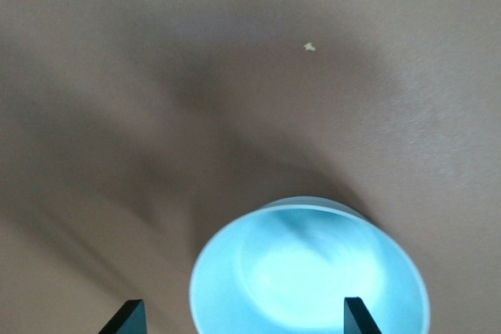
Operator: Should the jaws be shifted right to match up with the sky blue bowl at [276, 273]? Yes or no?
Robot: Yes
